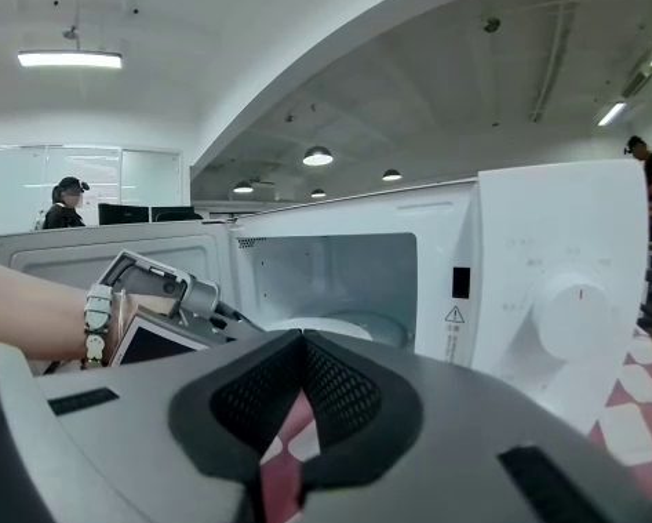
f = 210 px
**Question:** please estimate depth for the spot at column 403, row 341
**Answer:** approx. 0.31 m

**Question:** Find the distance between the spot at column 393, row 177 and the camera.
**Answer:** approx. 5.04 m

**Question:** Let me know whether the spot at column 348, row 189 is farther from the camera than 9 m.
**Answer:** nope

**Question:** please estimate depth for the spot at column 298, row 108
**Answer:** approx. 3.11 m

